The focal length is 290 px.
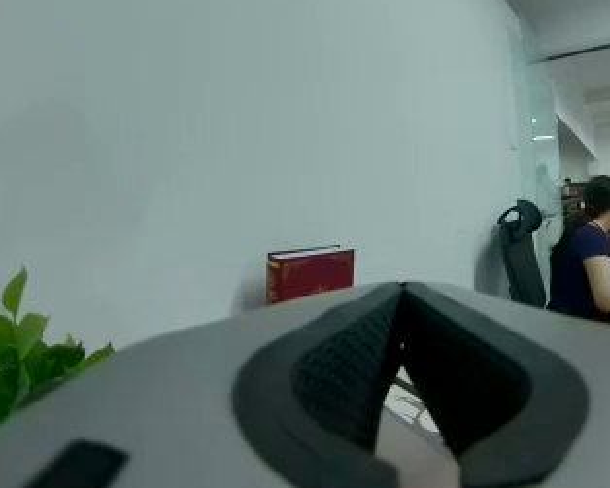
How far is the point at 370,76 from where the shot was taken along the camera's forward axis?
71.4 cm

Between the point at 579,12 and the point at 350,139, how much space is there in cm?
268.0

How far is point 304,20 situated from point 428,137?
0.56m

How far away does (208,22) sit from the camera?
48.7 cm

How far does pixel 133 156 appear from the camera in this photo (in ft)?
1.58

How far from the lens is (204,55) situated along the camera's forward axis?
1.642ft

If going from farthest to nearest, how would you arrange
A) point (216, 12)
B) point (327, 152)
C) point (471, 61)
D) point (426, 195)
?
point (471, 61)
point (426, 195)
point (327, 152)
point (216, 12)

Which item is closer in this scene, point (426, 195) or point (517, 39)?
point (426, 195)

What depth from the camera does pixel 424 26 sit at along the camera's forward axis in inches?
32.27

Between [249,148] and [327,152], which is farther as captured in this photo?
[327,152]

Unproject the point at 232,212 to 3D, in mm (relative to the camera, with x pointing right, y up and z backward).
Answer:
(-140, 56, -587)

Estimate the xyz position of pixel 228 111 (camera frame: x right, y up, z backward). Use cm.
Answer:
(-16.1, 24.5, -54.7)

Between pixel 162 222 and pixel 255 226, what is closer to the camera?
pixel 162 222

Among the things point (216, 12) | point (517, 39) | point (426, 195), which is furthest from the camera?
point (517, 39)

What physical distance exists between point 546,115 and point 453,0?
49.19 inches

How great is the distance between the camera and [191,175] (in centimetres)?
53.8

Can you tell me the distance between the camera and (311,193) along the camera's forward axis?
26.36 inches

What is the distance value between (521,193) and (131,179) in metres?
1.78

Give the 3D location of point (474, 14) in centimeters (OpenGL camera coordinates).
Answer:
(85.6, 119.0, -103.6)

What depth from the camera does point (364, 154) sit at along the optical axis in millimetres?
737

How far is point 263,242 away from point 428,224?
55.7 cm

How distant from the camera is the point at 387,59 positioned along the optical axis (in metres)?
0.74

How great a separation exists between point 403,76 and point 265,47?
479 mm
